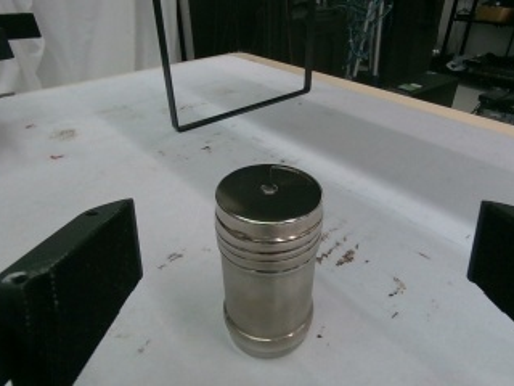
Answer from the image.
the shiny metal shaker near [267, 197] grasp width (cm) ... 3.5
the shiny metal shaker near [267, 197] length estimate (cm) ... 8.4
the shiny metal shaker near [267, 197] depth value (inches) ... 4.9
